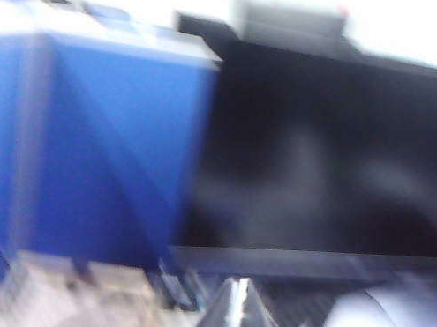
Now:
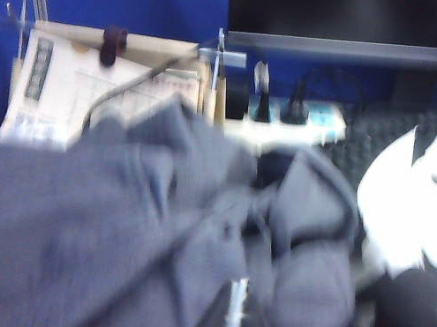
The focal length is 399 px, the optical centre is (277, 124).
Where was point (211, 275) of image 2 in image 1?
out of view
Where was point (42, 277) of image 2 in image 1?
out of view
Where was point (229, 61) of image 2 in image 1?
[166, 282]
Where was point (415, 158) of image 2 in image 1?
out of view
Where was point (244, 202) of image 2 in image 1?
out of view
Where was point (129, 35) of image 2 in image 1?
[91, 264]
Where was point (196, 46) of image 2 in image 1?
[141, 271]
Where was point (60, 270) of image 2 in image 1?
out of view
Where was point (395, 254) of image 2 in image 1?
out of view
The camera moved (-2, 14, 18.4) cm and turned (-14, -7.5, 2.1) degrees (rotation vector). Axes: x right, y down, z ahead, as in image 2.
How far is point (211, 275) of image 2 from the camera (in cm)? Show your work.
Match in image 1: out of view, so can't triangulate
Depth ≈ 17.3 cm
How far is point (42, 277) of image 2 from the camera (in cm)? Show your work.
Match in image 1: out of view, so can't triangulate
Depth ≈ 16.6 cm
